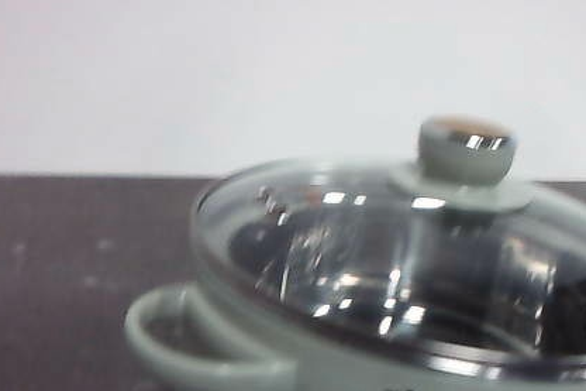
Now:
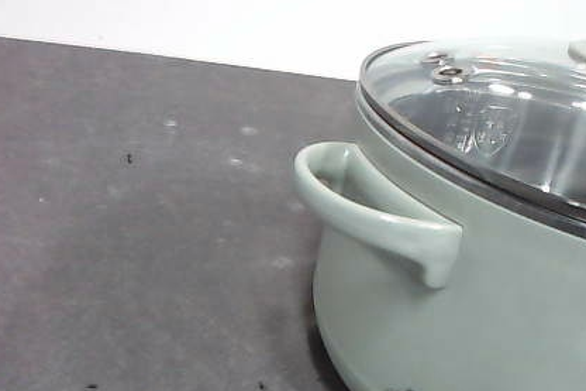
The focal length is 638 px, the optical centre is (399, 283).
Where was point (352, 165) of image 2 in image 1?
[189, 310]
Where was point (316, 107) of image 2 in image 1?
[177, 212]
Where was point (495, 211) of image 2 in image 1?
[324, 346]
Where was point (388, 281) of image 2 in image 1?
out of view
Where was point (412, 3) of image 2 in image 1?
[265, 102]
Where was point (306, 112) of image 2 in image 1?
[167, 218]
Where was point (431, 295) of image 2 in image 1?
out of view
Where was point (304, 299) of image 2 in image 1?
out of view
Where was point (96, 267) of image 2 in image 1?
out of view
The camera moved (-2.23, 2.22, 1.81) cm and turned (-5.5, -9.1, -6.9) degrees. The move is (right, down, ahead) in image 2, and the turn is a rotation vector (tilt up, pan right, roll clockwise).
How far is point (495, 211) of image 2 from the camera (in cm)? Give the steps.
Match in image 1: (324, 346)
Lens distortion: small
Without the rotation = (324, 346) rotated by (5.5, 9.1, 6.9) degrees = (422, 281)
Parallax in x = 422 - 495 = -73 px
Pixels from centre = 422 - 399 = 23 px
Depth = (focal length × move right - pixels from centre × move ahead) / parallax = (638 × (-2.23) - 23 × 1.81) / (-73) = (-1422.74 - 41.63) / (-73) = -1464.37 / (-73) = 20.1 cm
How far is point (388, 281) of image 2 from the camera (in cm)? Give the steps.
Match in image 1: out of view, so can't triangulate
Depth ≈ 24.0 cm
